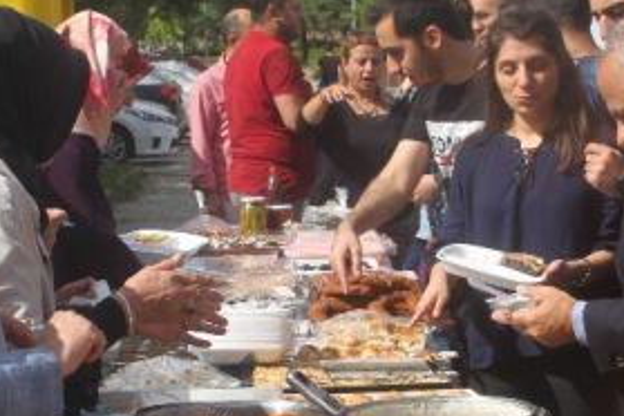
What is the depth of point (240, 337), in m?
3.893
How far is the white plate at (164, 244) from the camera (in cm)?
541.0
